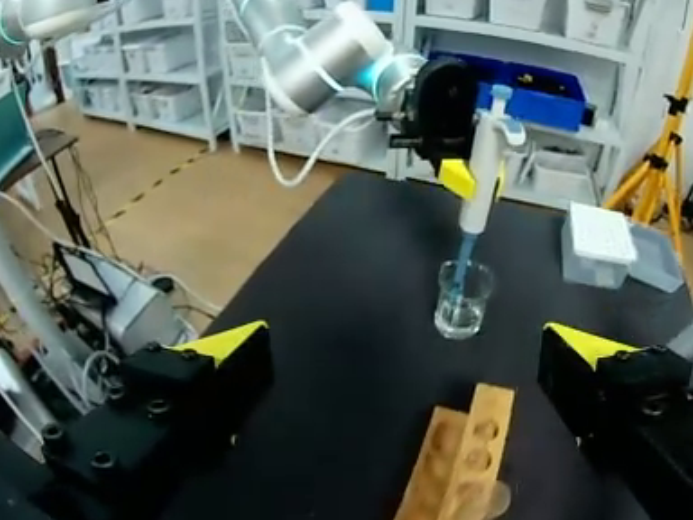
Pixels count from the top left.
Prompt: Judging from the image, how far is the surface at (576, 111) from the surface at (244, 291)?
Response: 1584 millimetres

Prompt: What's the depth of the surface at (244, 291) in this frame?
Response: 537 millimetres

Prompt: The surface at (524, 167) or the surface at (103, 342), farther from camera?
Response: The surface at (524, 167)

Prompt: Can you tell how far the surface at (576, 111) is from the camera?
Response: 1370 millimetres

Prompt: how far away is the surface at (609, 139) from the surface at (524, 167)
Response: 476 millimetres

Prompt: Compute the depth of the surface at (273, 311) in camera coordinates.
Response: 511 millimetres

